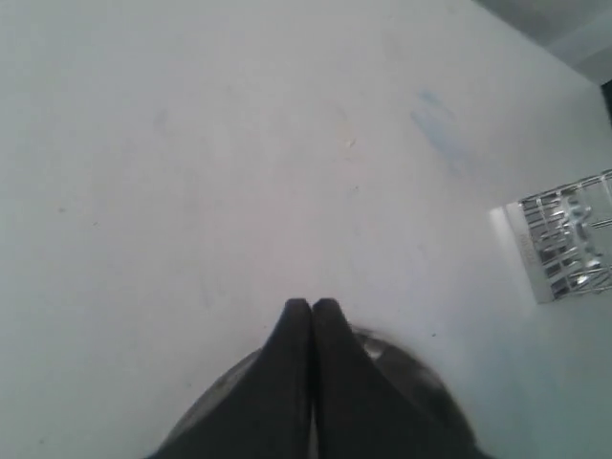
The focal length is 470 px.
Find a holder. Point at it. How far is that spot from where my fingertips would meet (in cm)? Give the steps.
Where the fingertips would meet: pixel (314, 348), depth ~ 12.0 cm
Holder: pixel (564, 239), depth ~ 49.6 cm
Forward = object depth - fingertip depth = 49.6 - 12.0 = 37.6 cm
Right of the fingertips ~ 26.8 cm
Down from the fingertips ~ -1.8 cm
Straight-line distance = sqrt(forward**2 + right**2 + down**2) = sqrt(37.6**2 + 26.8**2 + (-1.8)**2) = 46.2 cm
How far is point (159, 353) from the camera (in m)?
0.22
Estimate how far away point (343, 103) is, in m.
0.36
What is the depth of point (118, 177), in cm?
23.4
